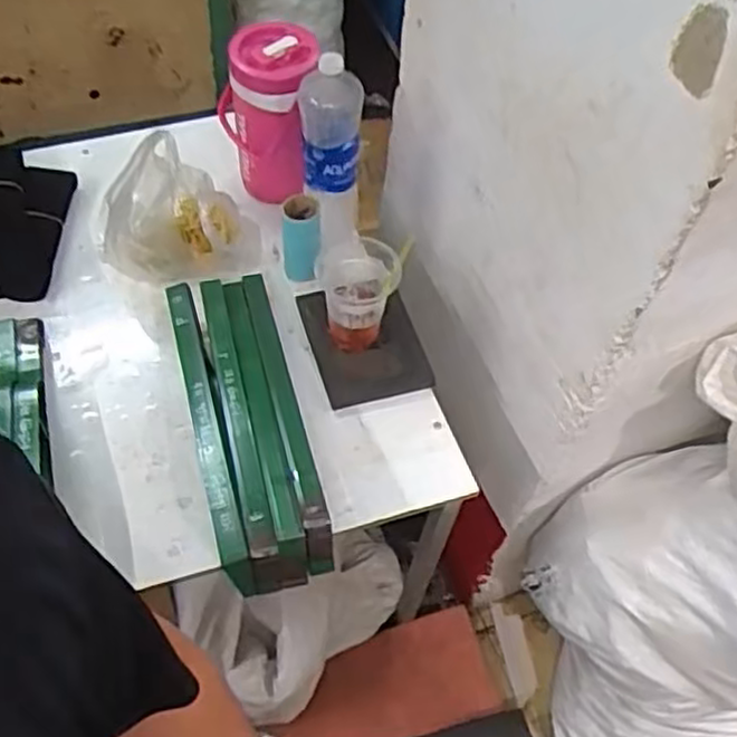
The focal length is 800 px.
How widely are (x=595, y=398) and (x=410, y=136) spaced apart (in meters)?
0.505

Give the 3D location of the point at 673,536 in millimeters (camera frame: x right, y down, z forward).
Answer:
(415, 230, 1105)

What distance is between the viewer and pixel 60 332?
1.170 meters

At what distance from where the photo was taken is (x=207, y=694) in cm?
49.8

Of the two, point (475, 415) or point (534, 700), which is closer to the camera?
point (475, 415)

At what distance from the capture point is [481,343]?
124.7cm

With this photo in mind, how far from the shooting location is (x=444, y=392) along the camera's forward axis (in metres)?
1.347

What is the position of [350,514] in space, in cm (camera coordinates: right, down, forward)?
(-2.4, 19.1, 104.0)

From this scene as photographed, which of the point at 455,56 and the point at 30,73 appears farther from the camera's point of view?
the point at 30,73

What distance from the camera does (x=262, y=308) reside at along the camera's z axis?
3.947 feet

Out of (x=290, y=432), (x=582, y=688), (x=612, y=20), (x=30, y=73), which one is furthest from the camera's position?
(x=30, y=73)

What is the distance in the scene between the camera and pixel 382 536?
166.2 centimetres

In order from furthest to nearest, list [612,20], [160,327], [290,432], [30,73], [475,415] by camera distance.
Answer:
[30,73], [475,415], [160,327], [290,432], [612,20]

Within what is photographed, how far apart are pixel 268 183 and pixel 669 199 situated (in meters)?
0.666

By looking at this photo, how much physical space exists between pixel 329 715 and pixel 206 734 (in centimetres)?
114.0

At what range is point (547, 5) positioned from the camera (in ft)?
2.888

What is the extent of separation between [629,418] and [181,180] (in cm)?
73.1

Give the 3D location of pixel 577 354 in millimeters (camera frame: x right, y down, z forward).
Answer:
(265, -17, 1034)

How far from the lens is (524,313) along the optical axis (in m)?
1.143

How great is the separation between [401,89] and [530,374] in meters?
0.489

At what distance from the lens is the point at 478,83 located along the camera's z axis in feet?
3.516

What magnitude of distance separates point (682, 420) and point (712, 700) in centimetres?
41.1
